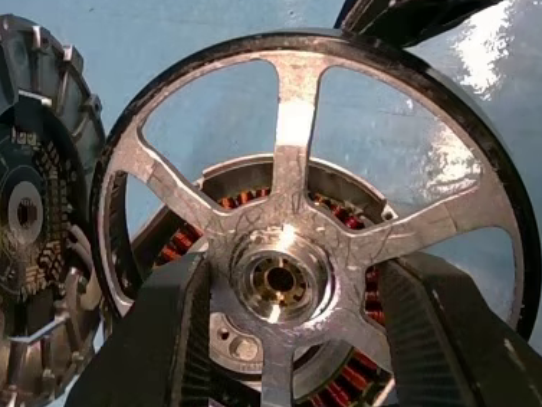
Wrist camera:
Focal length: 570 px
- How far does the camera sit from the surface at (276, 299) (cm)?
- 10.3 cm
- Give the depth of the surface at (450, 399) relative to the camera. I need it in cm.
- 6.9 cm
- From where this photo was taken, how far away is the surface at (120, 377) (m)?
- 0.067 m
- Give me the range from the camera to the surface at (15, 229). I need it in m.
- 0.133 m
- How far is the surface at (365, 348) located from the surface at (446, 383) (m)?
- 0.033 m
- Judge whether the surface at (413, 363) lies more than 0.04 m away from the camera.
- yes
